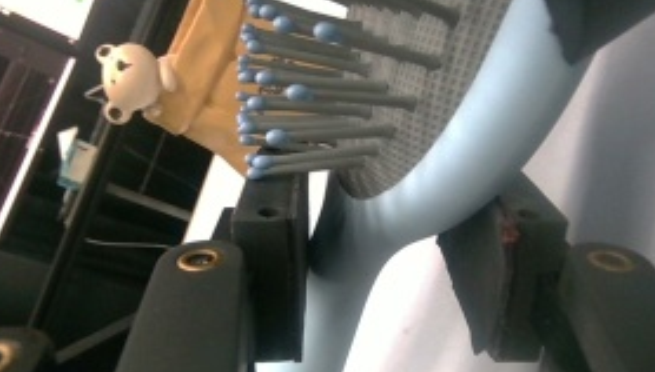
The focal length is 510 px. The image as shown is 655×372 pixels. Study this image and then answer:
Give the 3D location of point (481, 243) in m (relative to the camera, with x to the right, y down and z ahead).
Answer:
(0.025, 0.009, 0.080)

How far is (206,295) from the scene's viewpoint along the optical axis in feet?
0.206

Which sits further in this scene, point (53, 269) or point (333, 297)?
point (53, 269)

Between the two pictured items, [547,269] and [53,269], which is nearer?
[547,269]

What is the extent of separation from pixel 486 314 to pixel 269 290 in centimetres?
3.4

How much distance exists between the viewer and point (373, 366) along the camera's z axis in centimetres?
15.8

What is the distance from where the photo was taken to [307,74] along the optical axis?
0.084 m

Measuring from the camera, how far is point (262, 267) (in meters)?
0.076

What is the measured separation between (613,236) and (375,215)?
5.8 cm

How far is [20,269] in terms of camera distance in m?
1.475

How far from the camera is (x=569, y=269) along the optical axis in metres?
0.067

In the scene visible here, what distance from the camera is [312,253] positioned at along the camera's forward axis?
0.092 metres

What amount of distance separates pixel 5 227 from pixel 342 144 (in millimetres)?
1657

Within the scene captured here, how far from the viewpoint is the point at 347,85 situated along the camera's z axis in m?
0.082

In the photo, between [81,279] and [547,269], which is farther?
[81,279]

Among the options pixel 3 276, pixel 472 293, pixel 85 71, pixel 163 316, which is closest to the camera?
pixel 163 316

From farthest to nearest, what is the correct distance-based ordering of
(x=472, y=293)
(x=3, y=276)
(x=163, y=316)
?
(x=3, y=276) → (x=472, y=293) → (x=163, y=316)

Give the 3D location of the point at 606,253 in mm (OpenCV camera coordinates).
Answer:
(39, 9, 69)

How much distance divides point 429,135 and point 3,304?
1.803m

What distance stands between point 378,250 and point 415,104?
0.025 metres

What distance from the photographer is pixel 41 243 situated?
1536 millimetres

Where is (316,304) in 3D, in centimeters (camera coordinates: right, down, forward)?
(-0.2, 2.1, 9.1)
